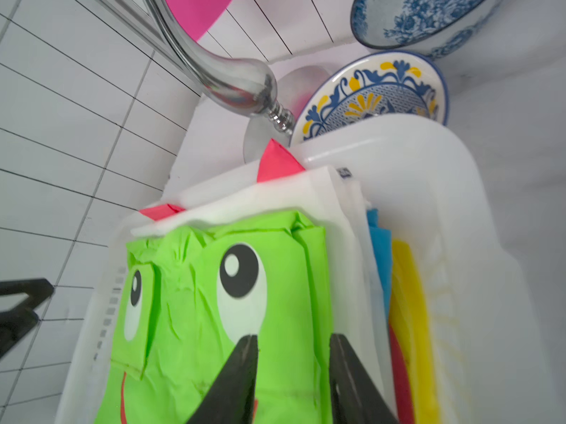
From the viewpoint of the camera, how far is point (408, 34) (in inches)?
8.54

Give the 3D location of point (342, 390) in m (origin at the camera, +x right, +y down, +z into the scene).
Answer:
(0.018, 0.050, 0.071)

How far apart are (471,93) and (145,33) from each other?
1.865ft

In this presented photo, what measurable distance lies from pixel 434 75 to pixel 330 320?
0.161m

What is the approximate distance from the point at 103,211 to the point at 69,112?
17.5 centimetres

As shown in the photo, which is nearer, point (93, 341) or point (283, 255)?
point (283, 255)

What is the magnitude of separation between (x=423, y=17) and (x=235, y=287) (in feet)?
0.891

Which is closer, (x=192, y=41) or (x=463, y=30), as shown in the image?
(x=463, y=30)

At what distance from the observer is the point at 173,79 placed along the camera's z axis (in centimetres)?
54.0

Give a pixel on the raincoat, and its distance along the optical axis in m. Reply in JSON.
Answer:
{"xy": [190, 312], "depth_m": 0.166}

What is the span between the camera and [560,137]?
14.4 centimetres

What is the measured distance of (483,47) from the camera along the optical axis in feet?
0.623

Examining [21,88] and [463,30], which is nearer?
[463,30]

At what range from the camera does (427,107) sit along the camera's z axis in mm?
172

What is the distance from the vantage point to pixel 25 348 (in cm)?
44.2

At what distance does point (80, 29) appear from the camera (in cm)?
42.9

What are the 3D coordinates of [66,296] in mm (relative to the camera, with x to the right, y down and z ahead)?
(-412, 152, 473)

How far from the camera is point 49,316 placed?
461 millimetres
